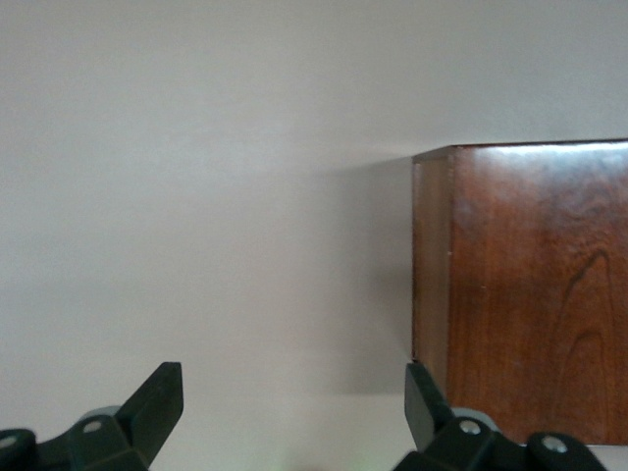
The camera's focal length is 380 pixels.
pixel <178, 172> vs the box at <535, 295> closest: box at <535, 295>
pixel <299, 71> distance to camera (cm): 58.6
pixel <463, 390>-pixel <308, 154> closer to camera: pixel <463, 390>
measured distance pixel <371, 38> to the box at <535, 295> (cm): 42.9
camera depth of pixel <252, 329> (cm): 65.9
